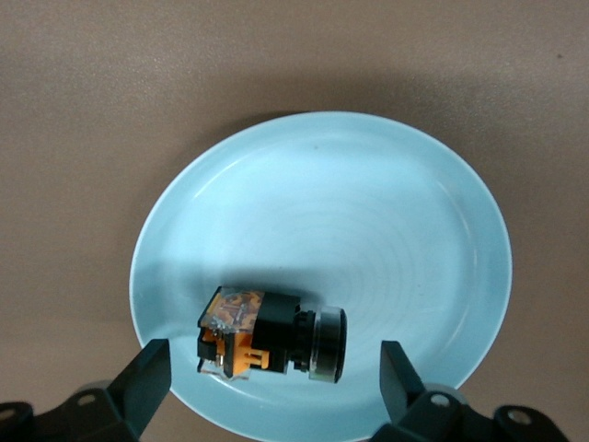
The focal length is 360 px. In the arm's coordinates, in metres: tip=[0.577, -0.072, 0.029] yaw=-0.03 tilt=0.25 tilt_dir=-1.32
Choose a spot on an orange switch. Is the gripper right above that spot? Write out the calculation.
Orange switch: at (272, 334)
Going straight down, the gripper lands at: (275, 359)
Offset right in the picture ~ 0.000 m
Offset up in the picture ~ 0.013 m
Picture right, in the arm's axes = (cos(yaw), sin(yaw)) = (cos(-0.03), sin(-0.03)) = (1.000, -0.030)
Picture up, in the arm's axes = (-sin(yaw), cos(yaw)) = (0.030, 1.000)
Move = offset right * picture right + offset up * picture up = 0.000 * (1.000, -0.030) + 0.013 * (0.030, 1.000) = (0.000, 0.013) m
Goal = tip + move = (0.577, -0.072) + (0.000, 0.013) = (0.577, -0.059) m
Length of the move = sqrt(0.000**2 + 0.013**2) = 0.013 m
Lined up (within 0.02 m)? 0.013 < 0.02, so yes
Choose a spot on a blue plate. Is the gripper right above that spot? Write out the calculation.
Blue plate: at (368, 212)
Going straight down, the gripper lands at: (275, 359)
Offset right in the picture ~ 0.049 m
Offset up in the picture ~ 0.060 m
Picture right, in the arm's axes = (cos(yaw), sin(yaw)) = (cos(-0.03), sin(-0.03)) = (1.000, -0.030)
Picture up, in the arm's axes = (-sin(yaw), cos(yaw)) = (0.030, 1.000)
Move = offset right * picture right + offset up * picture up = 0.049 * (1.000, -0.030) + 0.060 * (0.030, 1.000) = (0.051, 0.059) m
Goal = tip + move = (0.577, -0.072) + (0.051, 0.059) = (0.628, -0.013) m
Length of the move = sqrt(0.051**2 + 0.059**2) = 0.078 m
Lined up (within 0.02 m)? 0.078 >= 0.02, so no
